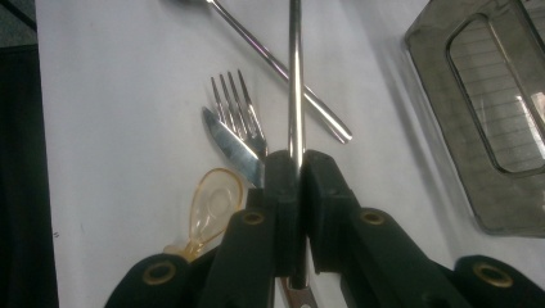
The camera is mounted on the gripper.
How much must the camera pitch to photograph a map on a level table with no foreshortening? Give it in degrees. 15 degrees.
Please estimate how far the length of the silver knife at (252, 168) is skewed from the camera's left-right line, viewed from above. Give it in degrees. 45 degrees.
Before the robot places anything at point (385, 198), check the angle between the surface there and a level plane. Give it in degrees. 0 degrees.
